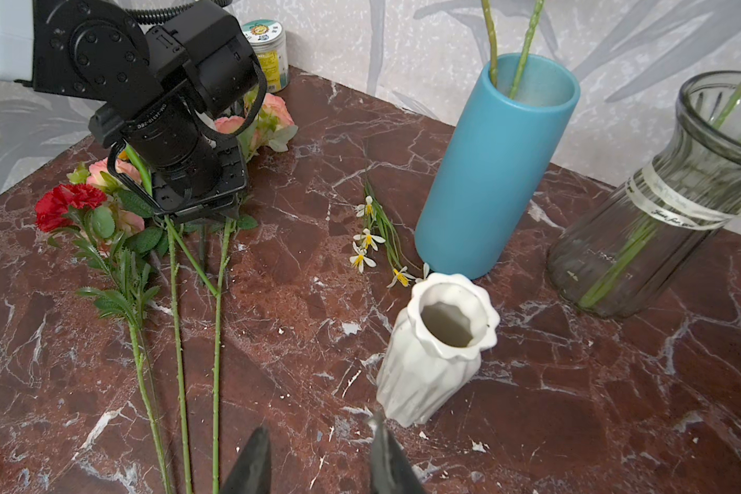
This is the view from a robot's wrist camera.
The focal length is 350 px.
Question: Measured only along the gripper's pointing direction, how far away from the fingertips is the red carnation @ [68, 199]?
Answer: approx. 30.9cm

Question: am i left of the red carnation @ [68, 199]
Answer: no

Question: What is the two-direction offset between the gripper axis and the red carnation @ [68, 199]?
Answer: left by 28.4cm, down by 4.9cm

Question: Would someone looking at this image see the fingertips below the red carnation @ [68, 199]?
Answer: yes

